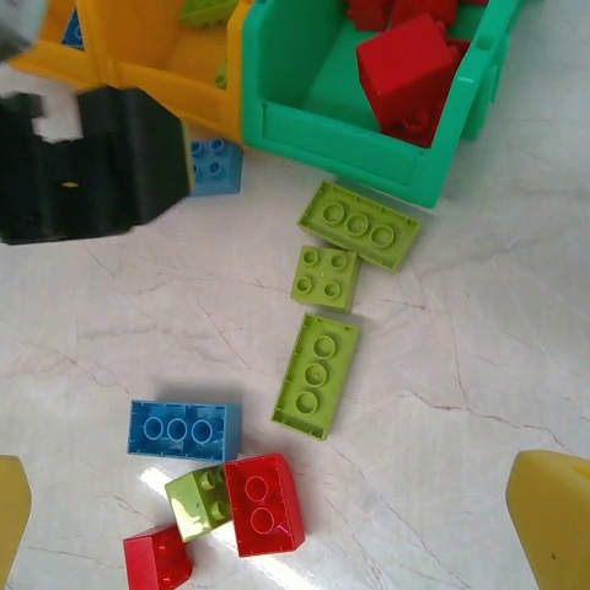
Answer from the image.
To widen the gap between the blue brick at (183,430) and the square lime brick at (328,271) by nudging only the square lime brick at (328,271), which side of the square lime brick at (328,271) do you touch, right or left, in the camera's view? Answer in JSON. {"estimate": "left"}
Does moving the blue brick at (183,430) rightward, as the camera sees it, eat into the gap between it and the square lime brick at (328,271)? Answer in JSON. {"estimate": "yes"}
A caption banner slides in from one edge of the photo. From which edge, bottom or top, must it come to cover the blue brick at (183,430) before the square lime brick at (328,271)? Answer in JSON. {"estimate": "bottom"}
